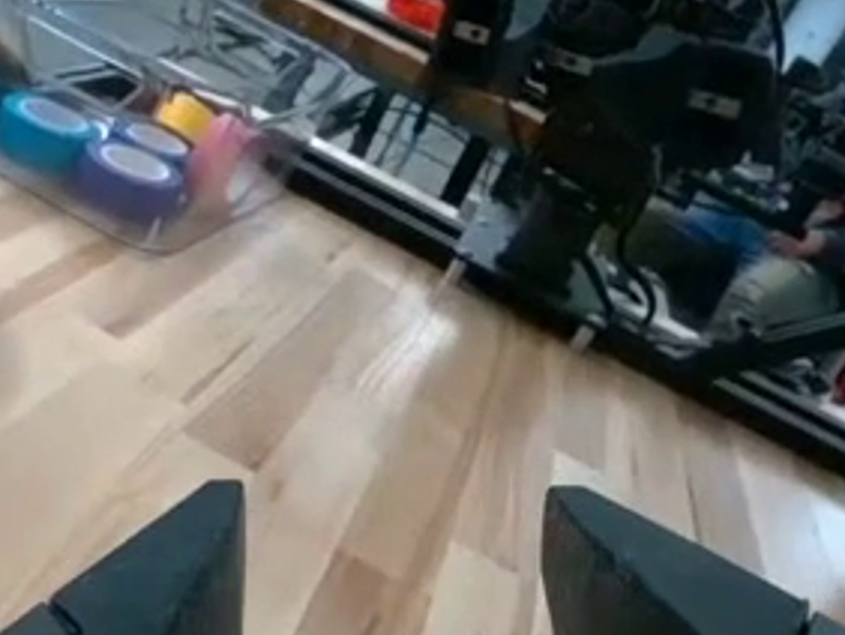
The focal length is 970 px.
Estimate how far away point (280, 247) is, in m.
0.65
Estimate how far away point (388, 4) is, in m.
2.01
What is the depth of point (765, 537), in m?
0.57
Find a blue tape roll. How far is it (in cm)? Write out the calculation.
Position in the image: (43, 130)
Edges: (2, 115), (80, 153)
Size in the image = sqrt((80 - 2)^2 + (153 - 115)^2) = 87 px
Real size ≈ 5.1 cm
Distance from the camera = focal length * real size / size in the image = 970 * 5.1 / 87 = 56.9 cm
